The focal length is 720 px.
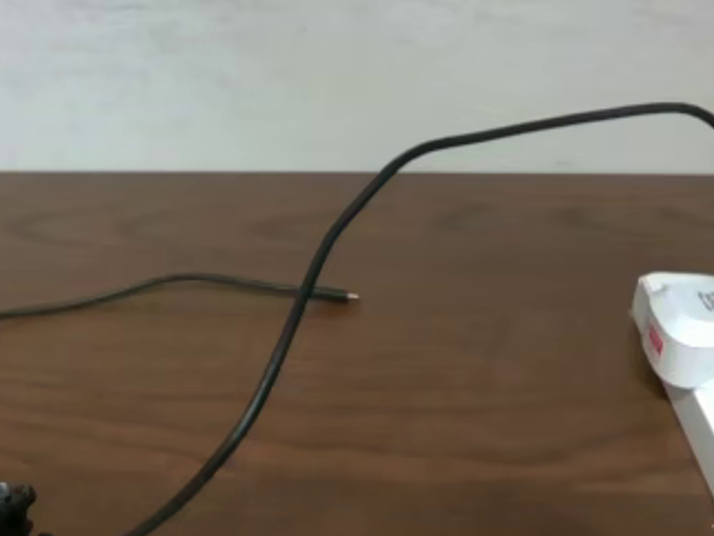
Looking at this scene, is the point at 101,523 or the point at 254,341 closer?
the point at 101,523

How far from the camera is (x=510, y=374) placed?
374mm

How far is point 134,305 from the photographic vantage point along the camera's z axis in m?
0.449

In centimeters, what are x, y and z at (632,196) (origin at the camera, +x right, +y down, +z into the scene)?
(21.1, -5.4, 54.8)

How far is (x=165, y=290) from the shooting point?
1.519 ft

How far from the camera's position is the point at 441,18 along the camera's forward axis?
0.551 meters

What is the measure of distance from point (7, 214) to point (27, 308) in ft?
0.495

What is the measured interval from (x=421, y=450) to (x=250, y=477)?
79 mm

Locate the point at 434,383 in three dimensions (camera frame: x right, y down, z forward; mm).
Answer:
(40, 60, 371)

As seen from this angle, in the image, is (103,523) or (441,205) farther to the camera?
(441,205)

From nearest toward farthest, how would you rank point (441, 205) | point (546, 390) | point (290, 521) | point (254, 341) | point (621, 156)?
point (290, 521) < point (546, 390) < point (254, 341) < point (441, 205) < point (621, 156)

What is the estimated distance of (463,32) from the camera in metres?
0.554

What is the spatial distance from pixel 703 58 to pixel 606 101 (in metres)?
0.077

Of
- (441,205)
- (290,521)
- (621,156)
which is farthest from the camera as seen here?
(621,156)

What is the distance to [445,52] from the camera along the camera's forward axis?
0.563 metres

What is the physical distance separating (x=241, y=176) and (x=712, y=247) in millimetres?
368

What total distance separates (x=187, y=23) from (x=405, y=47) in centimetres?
17.1

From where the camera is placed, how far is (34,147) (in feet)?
2.074

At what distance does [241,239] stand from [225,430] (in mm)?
195

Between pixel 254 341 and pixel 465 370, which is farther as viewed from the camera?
pixel 254 341

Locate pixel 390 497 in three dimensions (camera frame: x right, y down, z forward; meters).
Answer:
(0.014, 0.099, 0.308)

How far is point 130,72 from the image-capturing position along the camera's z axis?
1.942ft

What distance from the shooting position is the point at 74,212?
0.567 m
